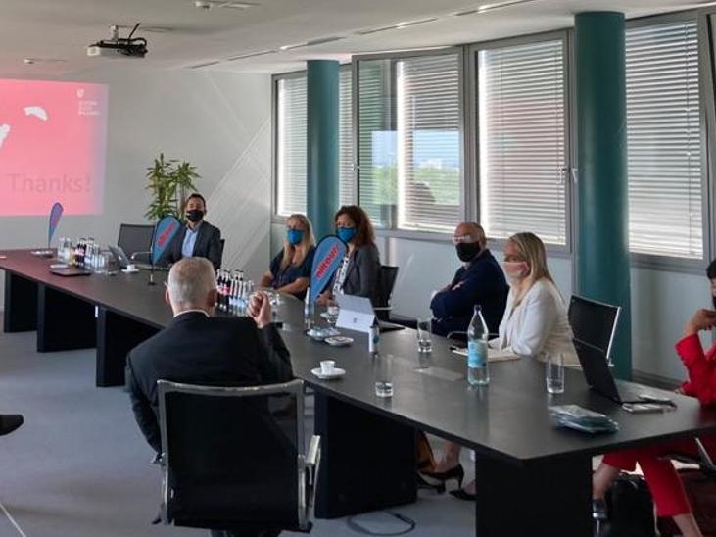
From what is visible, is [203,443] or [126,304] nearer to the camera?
[203,443]

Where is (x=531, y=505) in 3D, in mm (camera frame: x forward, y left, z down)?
(2997, -523, 716)

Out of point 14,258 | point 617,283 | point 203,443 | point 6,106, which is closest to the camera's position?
point 203,443

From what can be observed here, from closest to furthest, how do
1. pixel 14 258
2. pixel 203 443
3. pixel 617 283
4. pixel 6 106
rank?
pixel 203 443, pixel 617 283, pixel 14 258, pixel 6 106

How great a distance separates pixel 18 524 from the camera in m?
3.93

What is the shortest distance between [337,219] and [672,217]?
238 centimetres

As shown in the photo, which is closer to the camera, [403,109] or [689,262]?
[689,262]

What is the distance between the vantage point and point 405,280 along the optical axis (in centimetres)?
940

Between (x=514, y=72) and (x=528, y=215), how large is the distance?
3.87 ft

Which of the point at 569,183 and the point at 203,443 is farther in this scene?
the point at 569,183

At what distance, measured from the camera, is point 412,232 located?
928 cm

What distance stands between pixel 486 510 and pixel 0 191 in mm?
8418

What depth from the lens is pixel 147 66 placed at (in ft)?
34.2

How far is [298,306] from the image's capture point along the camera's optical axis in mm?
5595

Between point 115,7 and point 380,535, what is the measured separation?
390cm

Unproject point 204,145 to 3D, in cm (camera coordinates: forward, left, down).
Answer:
(1131, 179, -143)

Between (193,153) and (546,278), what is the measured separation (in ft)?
24.8

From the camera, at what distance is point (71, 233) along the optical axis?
418 inches

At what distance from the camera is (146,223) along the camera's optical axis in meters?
11.1

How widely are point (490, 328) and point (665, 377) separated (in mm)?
1917

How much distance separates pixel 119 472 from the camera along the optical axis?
4.62 metres

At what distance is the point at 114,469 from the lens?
15.3 feet

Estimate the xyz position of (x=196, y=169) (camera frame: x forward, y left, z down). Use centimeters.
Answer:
(1127, 188, -116)
